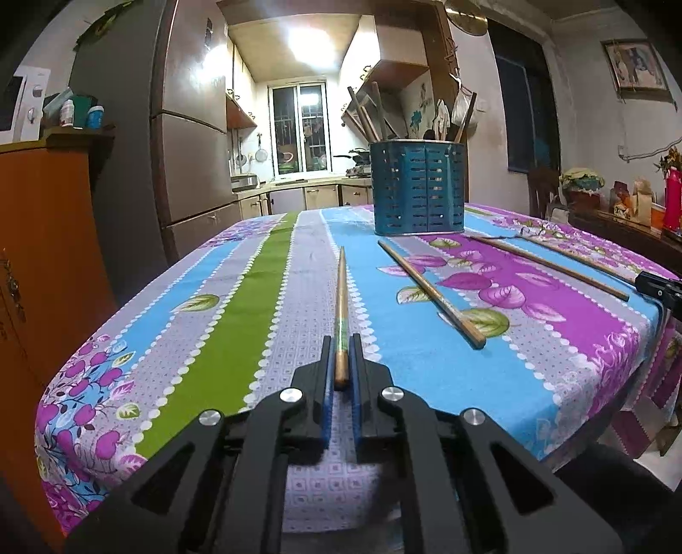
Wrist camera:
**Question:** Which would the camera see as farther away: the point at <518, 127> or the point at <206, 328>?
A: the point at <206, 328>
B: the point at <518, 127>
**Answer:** B

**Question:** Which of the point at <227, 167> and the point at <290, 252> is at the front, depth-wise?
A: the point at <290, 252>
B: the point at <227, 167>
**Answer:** A

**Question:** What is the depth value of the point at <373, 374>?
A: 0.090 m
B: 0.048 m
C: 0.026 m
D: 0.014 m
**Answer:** A

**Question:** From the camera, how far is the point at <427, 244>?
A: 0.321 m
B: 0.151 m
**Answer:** A

